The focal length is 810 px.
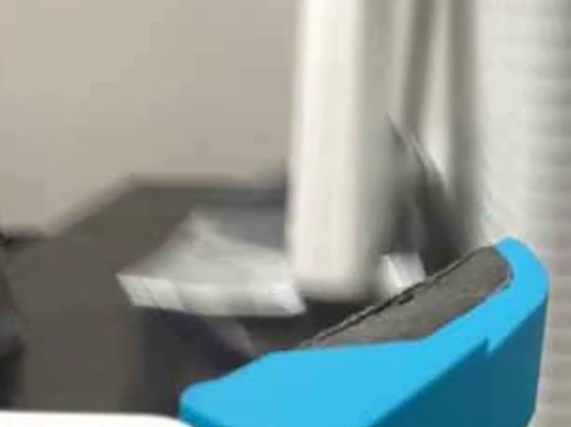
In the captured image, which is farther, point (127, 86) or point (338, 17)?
point (127, 86)

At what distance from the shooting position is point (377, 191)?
0.237 meters

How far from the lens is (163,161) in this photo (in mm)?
867

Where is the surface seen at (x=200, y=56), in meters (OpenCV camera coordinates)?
(-0.084, -0.158, 0.827)

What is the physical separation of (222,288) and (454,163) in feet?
0.292

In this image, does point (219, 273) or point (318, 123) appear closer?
point (318, 123)

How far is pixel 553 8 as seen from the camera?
187 mm

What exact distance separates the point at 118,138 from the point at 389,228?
659mm

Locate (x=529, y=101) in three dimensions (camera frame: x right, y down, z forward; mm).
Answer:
(61, -28, 197)

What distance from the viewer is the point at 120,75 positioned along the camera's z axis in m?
0.855

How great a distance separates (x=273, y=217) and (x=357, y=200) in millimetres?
80

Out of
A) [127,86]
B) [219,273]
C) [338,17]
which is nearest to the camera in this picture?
[338,17]

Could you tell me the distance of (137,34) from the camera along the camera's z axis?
0.839 m

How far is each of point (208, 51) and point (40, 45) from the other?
17.7cm

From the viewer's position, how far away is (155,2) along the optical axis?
825mm

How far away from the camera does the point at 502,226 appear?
0.726 feet

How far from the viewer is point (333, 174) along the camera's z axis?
225 millimetres

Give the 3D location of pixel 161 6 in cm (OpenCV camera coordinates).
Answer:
(-12.2, -20.7, 82.4)

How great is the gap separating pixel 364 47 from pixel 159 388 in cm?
11.8

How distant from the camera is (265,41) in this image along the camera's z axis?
80.6cm

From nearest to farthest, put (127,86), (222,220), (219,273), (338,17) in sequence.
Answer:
(338,17)
(219,273)
(222,220)
(127,86)

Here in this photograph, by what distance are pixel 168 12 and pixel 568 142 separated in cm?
68.0
